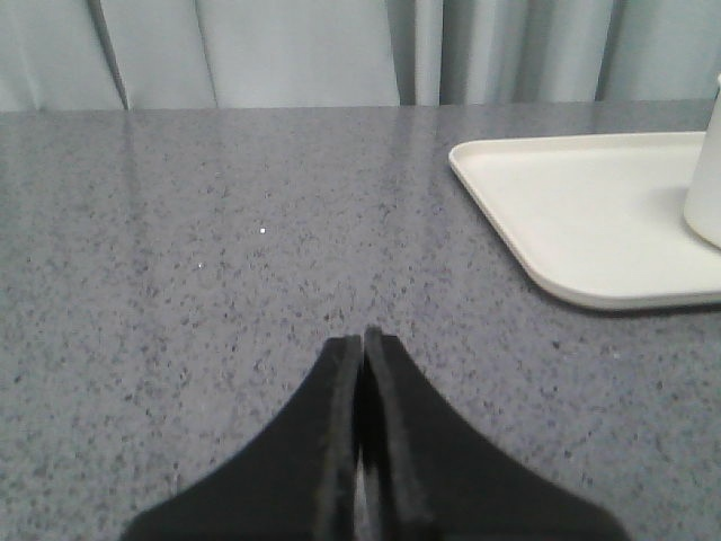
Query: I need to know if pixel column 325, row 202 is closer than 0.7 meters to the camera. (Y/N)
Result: Y.
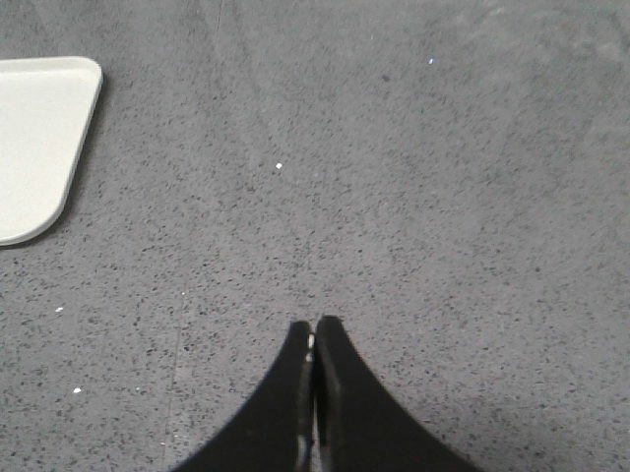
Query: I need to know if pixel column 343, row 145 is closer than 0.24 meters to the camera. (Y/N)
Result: N.
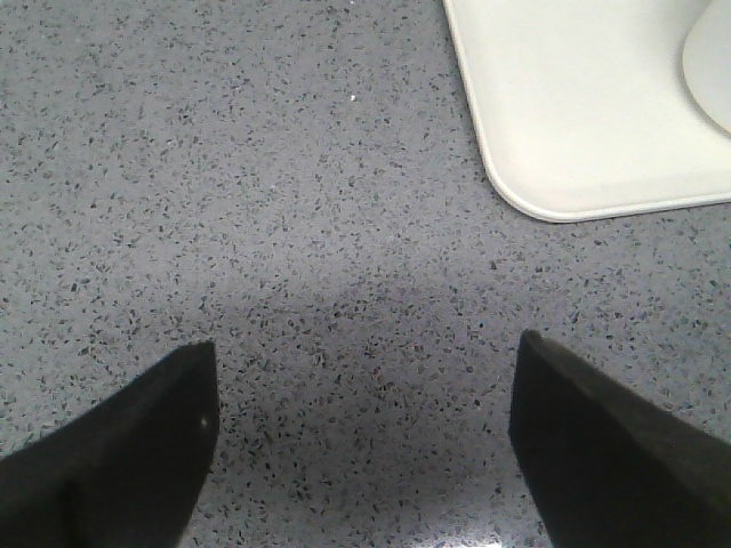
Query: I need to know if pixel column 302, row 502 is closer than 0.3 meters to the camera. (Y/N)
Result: Y.
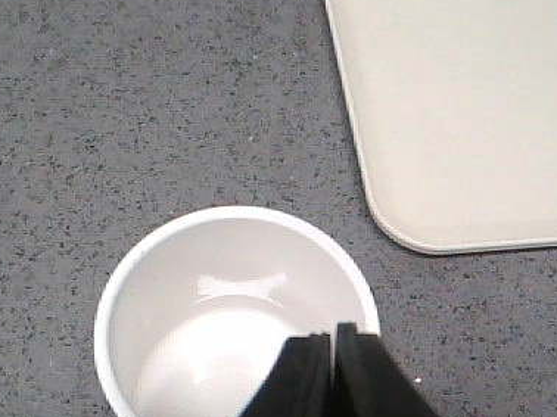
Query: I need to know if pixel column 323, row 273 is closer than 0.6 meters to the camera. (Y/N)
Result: Y.
